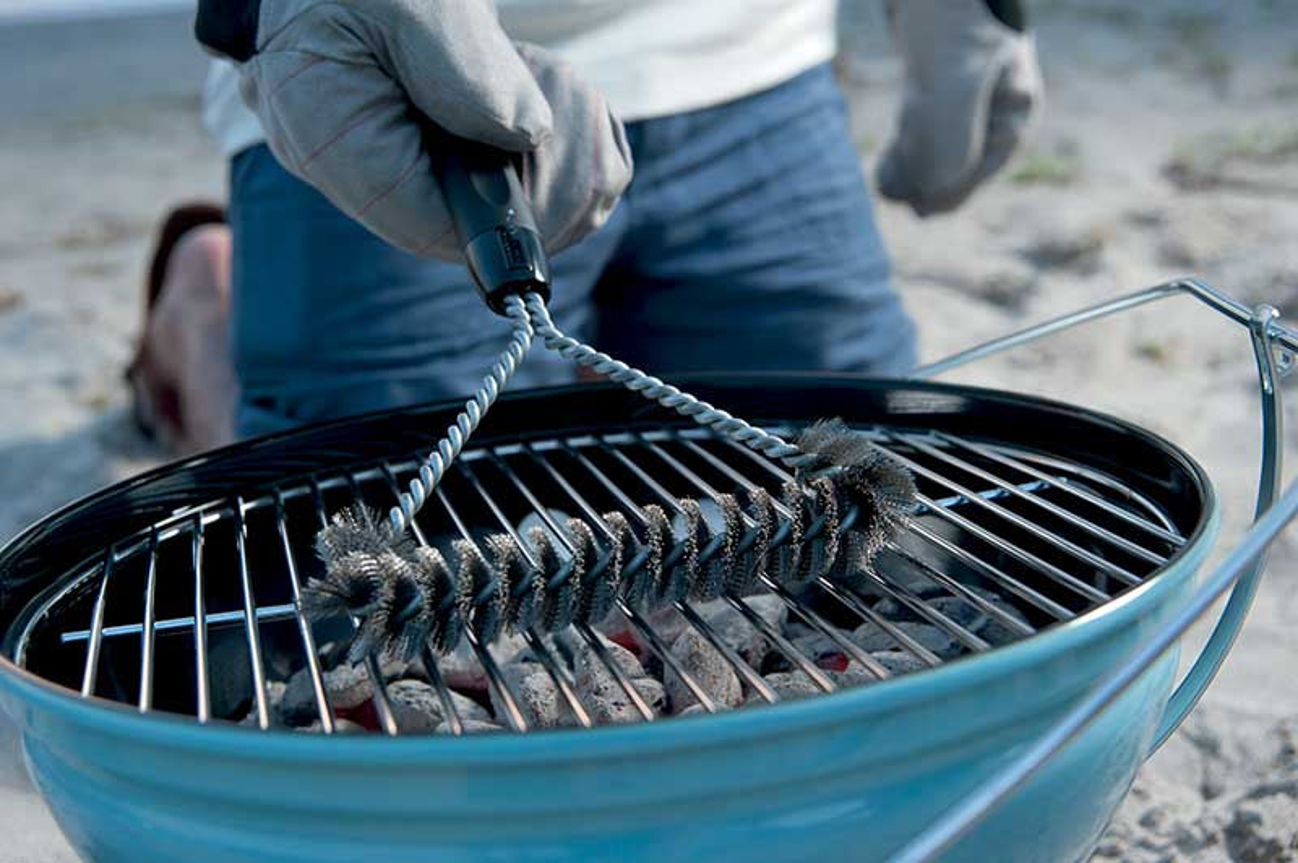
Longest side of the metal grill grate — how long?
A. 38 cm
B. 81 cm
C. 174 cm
A. 38 cm
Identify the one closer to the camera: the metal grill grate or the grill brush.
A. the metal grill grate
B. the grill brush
B. the grill brush
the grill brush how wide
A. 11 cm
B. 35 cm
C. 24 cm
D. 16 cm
D. 16 cm
